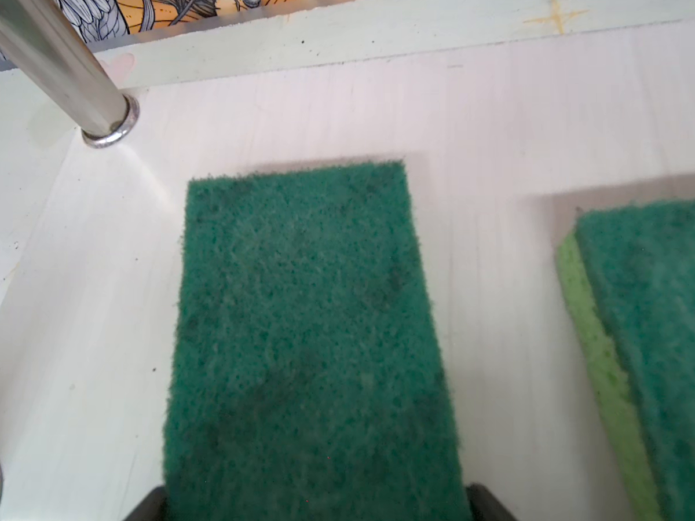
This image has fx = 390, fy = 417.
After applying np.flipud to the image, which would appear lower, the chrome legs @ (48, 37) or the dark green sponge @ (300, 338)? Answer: The chrome legs
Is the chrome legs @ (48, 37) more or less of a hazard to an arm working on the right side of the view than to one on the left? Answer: Less
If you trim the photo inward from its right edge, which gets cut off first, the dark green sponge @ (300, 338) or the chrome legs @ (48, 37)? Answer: The dark green sponge
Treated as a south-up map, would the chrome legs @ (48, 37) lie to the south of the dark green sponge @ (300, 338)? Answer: Yes
